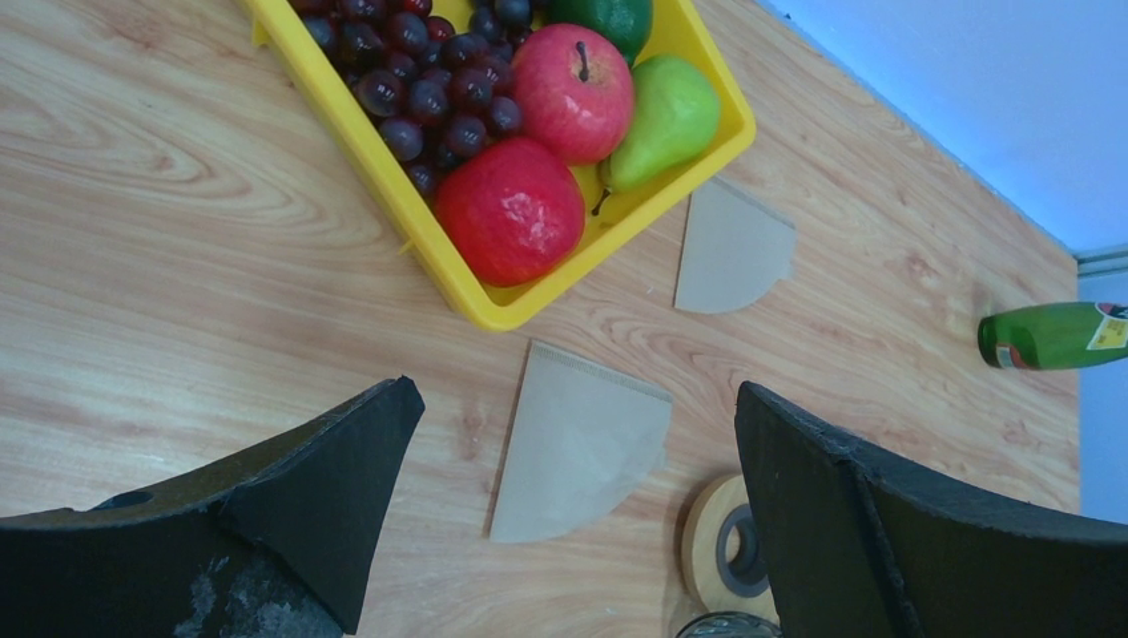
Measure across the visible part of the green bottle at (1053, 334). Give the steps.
Physical size ≈ 6.4 cm
Edges: (1053, 305), (1053, 368)
Apparent size = 368 - 305 = 63 px
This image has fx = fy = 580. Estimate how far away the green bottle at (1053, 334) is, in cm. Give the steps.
Distance from the camera = focal length · physical size / apparent size = 580 · 6.4 / 63 = 58.9 cm
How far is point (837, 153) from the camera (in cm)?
53.5
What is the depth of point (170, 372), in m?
0.26
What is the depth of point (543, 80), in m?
0.30
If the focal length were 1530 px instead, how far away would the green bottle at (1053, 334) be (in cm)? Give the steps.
Distance from the camera = focal length · physical size / apparent size = 1530 · 6.4 / 63 = 155.4 cm
